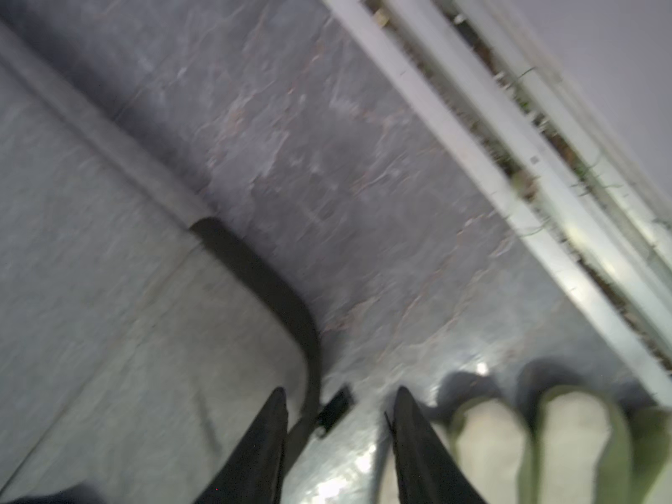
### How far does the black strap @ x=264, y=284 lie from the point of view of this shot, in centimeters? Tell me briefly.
The estimated depth of the black strap @ x=264, y=284 from the camera is 12.3 cm.

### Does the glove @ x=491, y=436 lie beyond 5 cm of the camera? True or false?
true

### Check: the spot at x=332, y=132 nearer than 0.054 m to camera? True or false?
false

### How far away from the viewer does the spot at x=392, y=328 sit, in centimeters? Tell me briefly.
In camera coordinates, the spot at x=392, y=328 has a depth of 12.4 cm.

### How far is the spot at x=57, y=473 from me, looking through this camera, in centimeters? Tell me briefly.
The spot at x=57, y=473 appears at a camera distance of 11.5 cm.

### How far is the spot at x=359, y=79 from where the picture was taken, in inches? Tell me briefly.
The spot at x=359, y=79 sits 4.6 in from the camera.

